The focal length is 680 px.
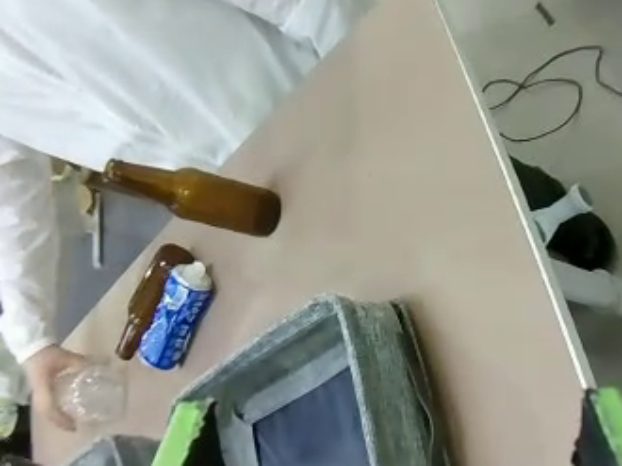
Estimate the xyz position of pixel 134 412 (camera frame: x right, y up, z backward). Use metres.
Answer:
(-0.257, -0.256, -0.935)

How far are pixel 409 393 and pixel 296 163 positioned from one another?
32.5 centimetres

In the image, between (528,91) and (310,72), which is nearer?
(310,72)

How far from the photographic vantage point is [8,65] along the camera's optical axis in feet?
2.419

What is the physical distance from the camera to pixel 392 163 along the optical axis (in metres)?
0.611

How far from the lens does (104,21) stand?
2.280 feet

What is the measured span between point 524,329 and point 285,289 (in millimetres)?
297

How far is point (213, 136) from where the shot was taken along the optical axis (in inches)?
33.24

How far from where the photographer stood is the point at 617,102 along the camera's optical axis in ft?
4.533

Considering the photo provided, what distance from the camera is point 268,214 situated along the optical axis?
73.3 cm

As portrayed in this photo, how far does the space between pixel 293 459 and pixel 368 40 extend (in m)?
0.424

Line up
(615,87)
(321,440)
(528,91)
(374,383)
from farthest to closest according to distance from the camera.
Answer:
(528,91)
(615,87)
(321,440)
(374,383)

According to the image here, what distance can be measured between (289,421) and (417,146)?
0.289 meters

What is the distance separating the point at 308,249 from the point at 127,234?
2707mm

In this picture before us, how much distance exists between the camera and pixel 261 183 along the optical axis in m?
0.780

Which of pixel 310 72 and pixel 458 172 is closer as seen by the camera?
pixel 458 172

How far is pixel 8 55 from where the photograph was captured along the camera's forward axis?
0.725 m

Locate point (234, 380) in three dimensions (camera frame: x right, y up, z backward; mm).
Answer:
(-75, -142, -647)

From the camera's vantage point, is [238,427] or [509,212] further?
[238,427]

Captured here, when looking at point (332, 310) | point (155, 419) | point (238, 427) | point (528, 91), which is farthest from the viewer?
point (528, 91)

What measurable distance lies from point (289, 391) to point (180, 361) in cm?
25.2

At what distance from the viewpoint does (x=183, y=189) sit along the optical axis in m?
0.676

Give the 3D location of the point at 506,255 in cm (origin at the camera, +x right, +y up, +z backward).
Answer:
(14.4, -1.7, -48.9)
